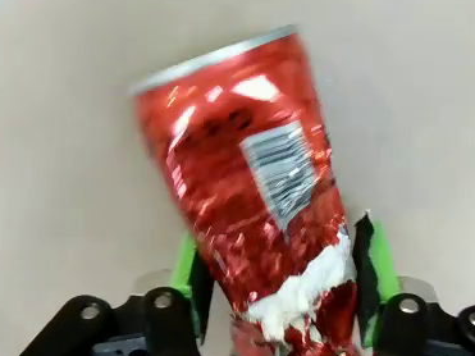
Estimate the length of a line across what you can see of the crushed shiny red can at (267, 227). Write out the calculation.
Physical size ≈ 4.3 cm
Edge pixels: (197, 246), (343, 208)
Size in the image = sqrt((343 - 197)^2 + (246 - 208)^2) = 151 px
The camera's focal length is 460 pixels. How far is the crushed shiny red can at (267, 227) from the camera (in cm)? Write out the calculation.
Depth = focal length * physical size / size in the image = 460 * 4.3 / 151 = 13.1 cm
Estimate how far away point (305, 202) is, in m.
0.126
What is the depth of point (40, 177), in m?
0.158
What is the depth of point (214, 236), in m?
0.122
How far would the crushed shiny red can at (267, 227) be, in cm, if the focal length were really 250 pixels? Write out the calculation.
Depth = focal length * physical size / size in the image = 250 * 4.3 / 151 = 7.1 cm
